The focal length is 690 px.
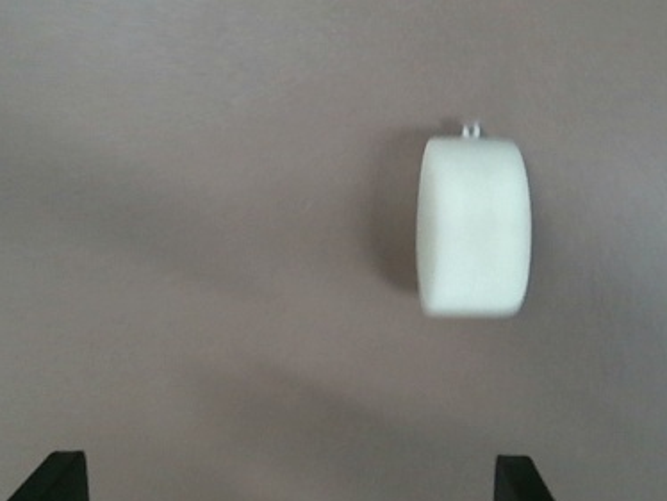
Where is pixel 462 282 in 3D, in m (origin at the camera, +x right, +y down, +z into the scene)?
(0.045, 0.011, 0.239)

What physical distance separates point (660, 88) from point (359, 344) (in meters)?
0.150

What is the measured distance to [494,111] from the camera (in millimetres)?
257

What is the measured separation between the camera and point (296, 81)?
255mm

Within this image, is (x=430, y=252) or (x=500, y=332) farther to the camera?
(x=500, y=332)

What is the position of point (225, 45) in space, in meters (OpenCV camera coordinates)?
(-0.040, -0.075, 0.252)

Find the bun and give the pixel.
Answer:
(475, 227)

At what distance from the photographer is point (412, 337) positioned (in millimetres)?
274

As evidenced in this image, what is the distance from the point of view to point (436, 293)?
0.242 meters

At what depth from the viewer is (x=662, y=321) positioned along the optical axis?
272mm

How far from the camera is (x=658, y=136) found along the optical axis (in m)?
0.259

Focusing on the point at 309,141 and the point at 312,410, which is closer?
the point at 309,141

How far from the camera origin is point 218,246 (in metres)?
0.267

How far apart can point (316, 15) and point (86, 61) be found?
0.087m

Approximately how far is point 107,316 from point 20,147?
0.238 ft

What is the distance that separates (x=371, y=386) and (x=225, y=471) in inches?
2.76

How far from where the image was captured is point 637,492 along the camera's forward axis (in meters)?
0.286
